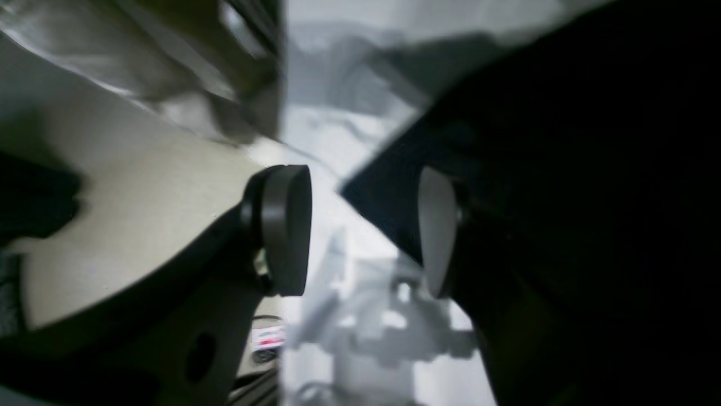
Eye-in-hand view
Question: From the camera, how far is the black cloth located at (562, 170)?
Options: 15 inches | 10 inches | 22 inches | 33 inches
Answer: 10 inches

Question: Which one is closer to the lens, pixel (319, 16) or pixel (372, 260), in this image?
Options: pixel (372, 260) | pixel (319, 16)
Answer: pixel (372, 260)

Question: From the camera's point of view, is pixel (239, 159) more than 100 inches away?
Options: No | Yes
Answer: No

Question: At what distance from the camera does pixel (509, 27) appear?
Options: 12 inches | 7 inches
Answer: 12 inches

Question: the camera and pixel (538, 18) more than 20 inches apart?
Options: Yes | No
Answer: No

Question: Distance of pixel (351, 304) from the lens?
Options: 11 inches | 20 inches
Answer: 11 inches

